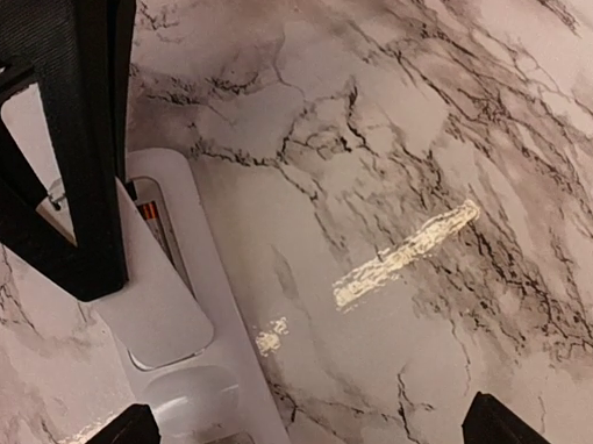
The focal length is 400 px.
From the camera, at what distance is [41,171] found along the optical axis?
153 mm

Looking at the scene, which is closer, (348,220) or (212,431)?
(212,431)

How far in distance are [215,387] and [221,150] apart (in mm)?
87

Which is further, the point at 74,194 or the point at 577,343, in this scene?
the point at 577,343

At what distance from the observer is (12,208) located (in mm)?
78

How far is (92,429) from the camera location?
0.425 ft

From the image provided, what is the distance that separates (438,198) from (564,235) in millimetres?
59

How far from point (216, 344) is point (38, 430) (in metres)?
0.099

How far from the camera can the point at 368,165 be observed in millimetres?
148

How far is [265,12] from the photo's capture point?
6.54 inches

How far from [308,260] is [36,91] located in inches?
6.14

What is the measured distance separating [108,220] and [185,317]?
40mm

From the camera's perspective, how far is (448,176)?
5.77 inches

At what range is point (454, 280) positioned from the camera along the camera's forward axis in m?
0.138

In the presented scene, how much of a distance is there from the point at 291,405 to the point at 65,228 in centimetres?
9.3

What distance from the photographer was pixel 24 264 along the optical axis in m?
0.145

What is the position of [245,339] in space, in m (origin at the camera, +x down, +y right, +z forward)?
(0.037, -0.016, 0.123)

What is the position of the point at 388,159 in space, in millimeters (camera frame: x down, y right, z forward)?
(-24, 35, 149)

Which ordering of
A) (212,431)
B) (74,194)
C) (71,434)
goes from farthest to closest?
(71,434)
(212,431)
(74,194)

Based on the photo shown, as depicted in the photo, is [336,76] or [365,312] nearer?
[365,312]

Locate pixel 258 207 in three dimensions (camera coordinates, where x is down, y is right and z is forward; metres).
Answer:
(-0.005, -0.014, 0.146)

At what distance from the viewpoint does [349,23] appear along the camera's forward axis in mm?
163

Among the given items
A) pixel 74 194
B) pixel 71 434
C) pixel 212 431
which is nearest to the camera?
pixel 74 194
